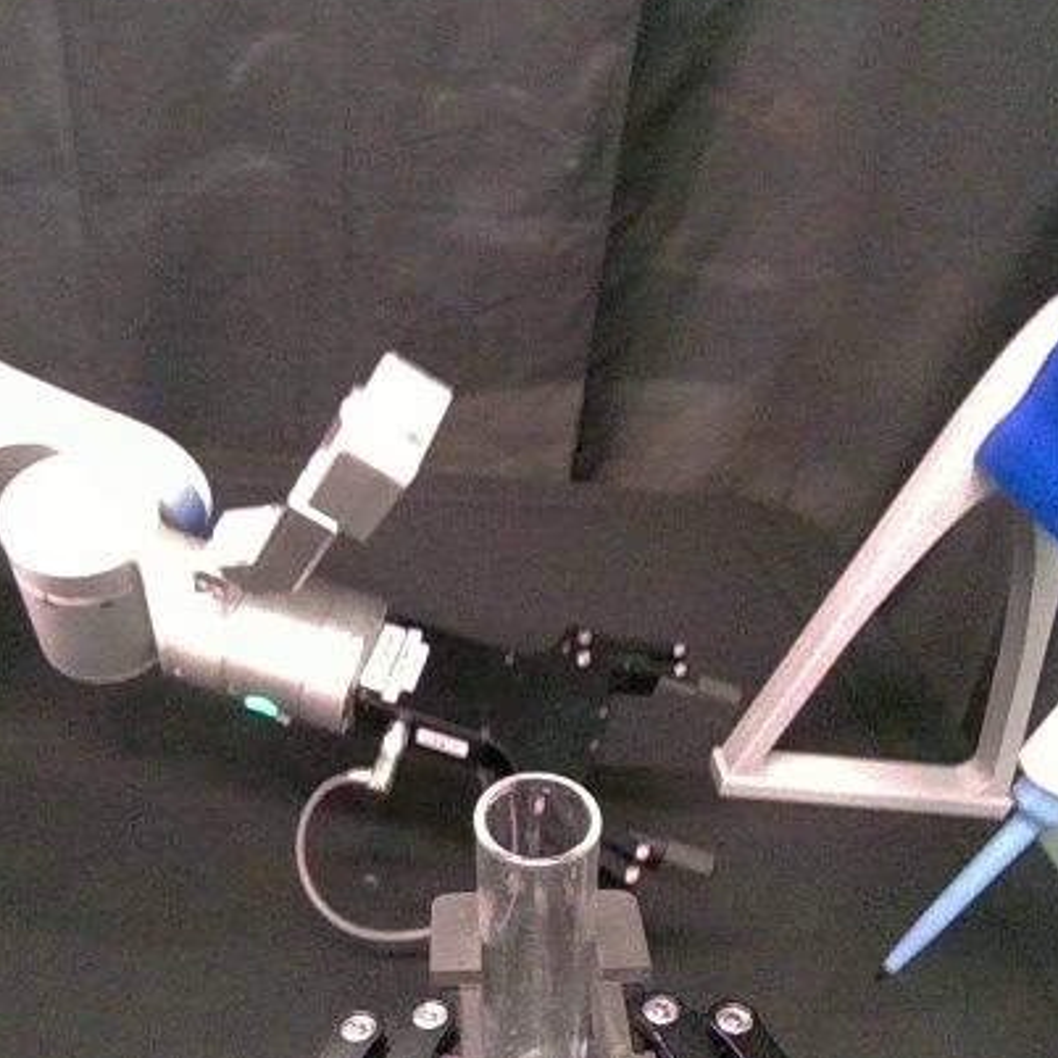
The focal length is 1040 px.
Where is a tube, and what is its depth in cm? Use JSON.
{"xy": [538, 822], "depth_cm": 14.2}
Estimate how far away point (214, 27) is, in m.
0.67
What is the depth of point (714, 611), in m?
0.71
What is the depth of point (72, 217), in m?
0.74
